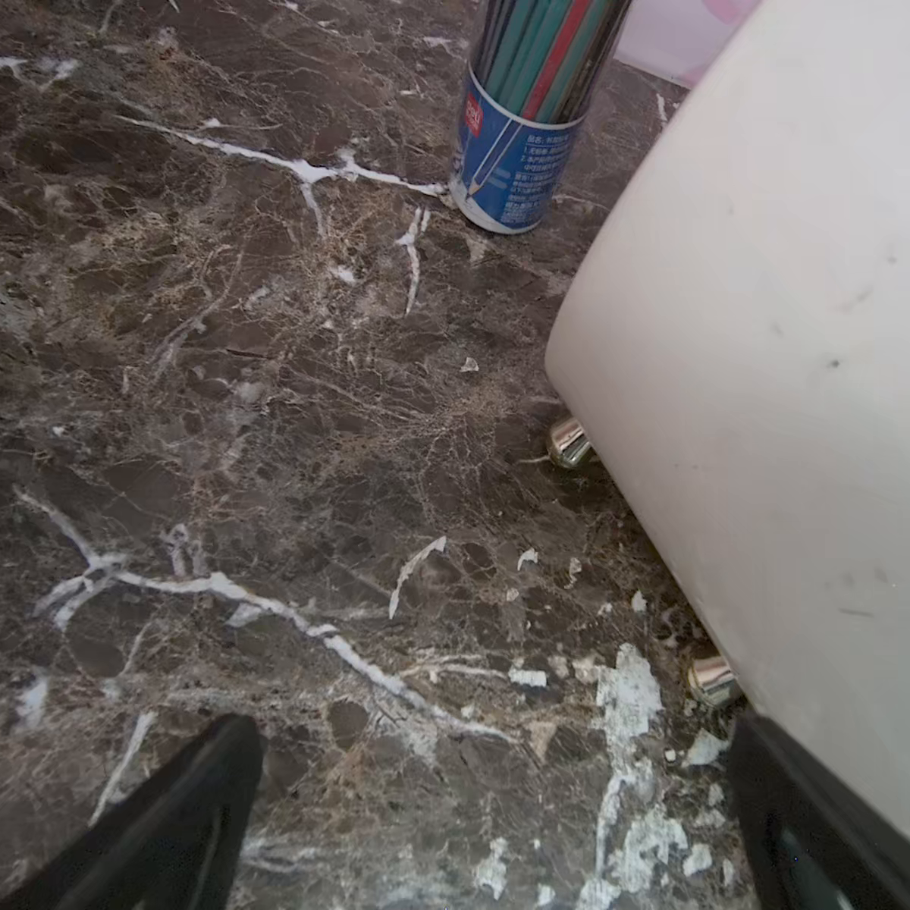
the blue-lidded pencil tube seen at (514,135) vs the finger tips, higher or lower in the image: higher
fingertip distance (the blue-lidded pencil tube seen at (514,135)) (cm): 25.5
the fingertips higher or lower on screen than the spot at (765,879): higher
